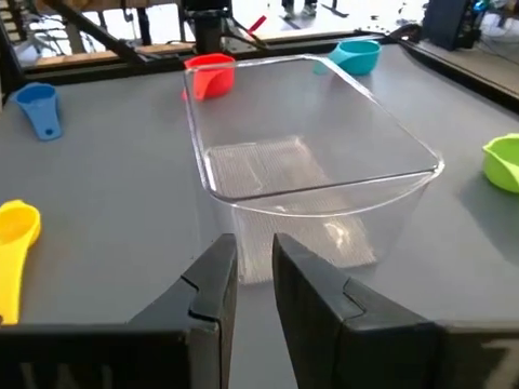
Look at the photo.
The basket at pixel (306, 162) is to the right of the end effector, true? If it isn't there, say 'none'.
yes
